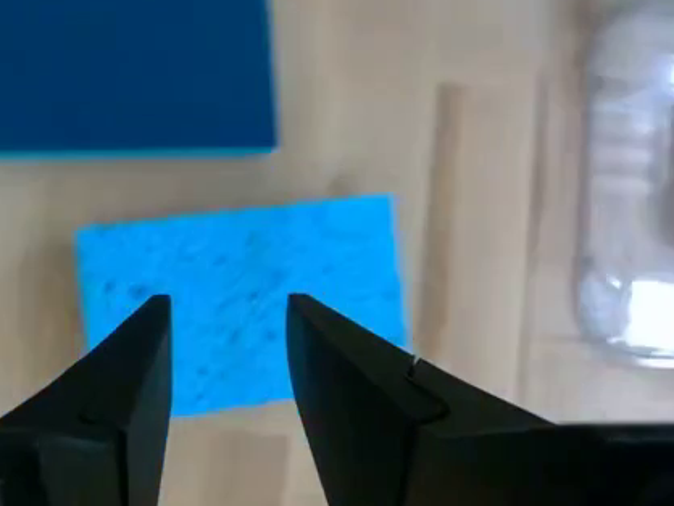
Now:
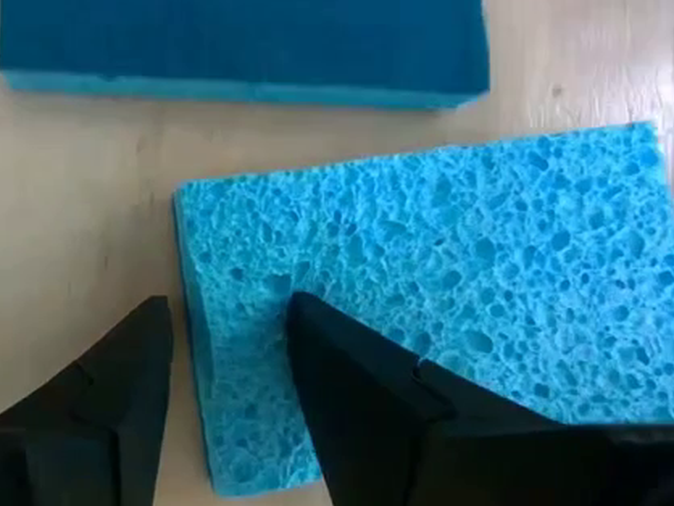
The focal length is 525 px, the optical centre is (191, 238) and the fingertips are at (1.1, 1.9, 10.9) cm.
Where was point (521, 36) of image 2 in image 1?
[316, 103]
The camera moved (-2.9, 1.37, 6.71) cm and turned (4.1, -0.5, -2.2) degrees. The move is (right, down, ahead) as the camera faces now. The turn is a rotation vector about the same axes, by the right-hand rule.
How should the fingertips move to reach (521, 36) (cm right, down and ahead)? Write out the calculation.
Same point in image 1: (316, 103)
Lens distortion: small
Corrected for the turn = (316, 103) rotated by (-4.1, 0.5, 2.2) degrees = (323, 147)
Disparity in x = 323 - 521 = -198 px
Pixels from centre = 323 - 191 = 132 px
Depth = (focal length · move right - pixels from centre · move ahead) / disparity = (525 · (-2.9) - 132 · 6.71) / (-198) = (-1522.5 - 885.72) / (-198) = -2408.22 / (-198) = 12.2 cm
Right of the camera ≈ 7.8 cm
Down from the camera ≈ -4.8 cm
Offset = (right, down, depth) - fingertips = (7.8, -4.8, 12.2) - (1.1, 1.9, 10.9) = (6.7, -6.7, 1.3) cm
If I closed now, would that point be between the fingertips? no
